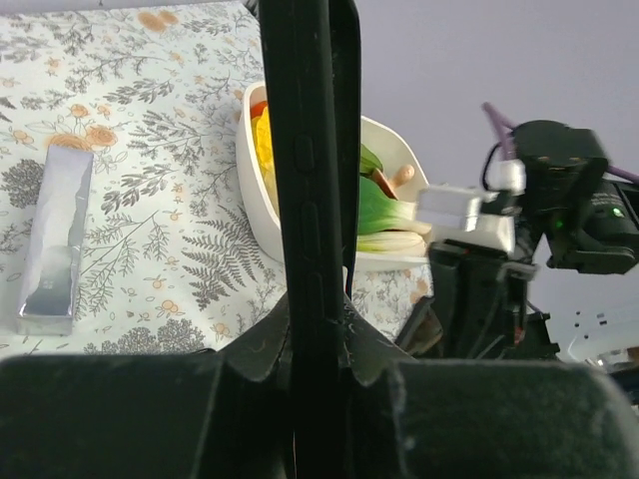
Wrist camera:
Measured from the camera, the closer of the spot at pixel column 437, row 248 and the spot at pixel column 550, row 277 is the spot at pixel column 437, row 248.
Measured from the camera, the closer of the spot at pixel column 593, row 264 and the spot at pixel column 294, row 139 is the spot at pixel column 294, row 139.
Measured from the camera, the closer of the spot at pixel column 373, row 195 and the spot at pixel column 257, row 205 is the spot at pixel column 257, row 205.
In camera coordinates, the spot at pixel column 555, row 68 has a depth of 650 mm.
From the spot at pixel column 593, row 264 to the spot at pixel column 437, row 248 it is 148 mm.
